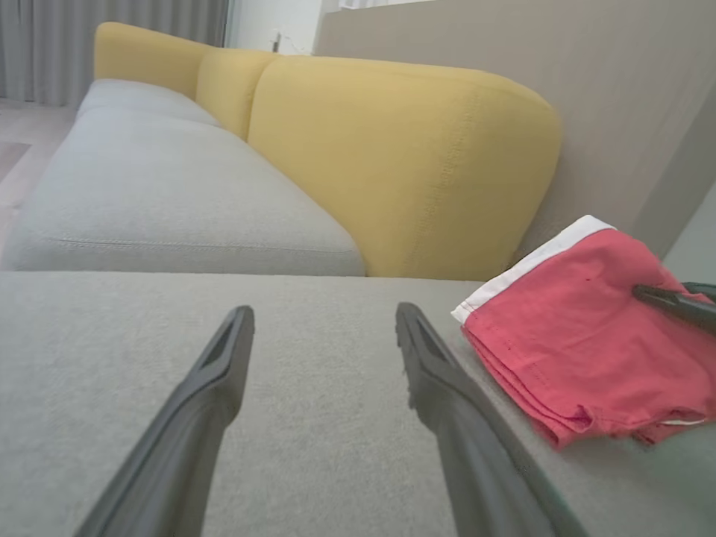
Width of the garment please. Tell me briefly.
The true width of the garment is 0.146m.
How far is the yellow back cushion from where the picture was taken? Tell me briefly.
Measured from the camera, the yellow back cushion is 0.667m away.
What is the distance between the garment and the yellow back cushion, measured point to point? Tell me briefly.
distance from the garment to the yellow back cushion is roughly 0.475m
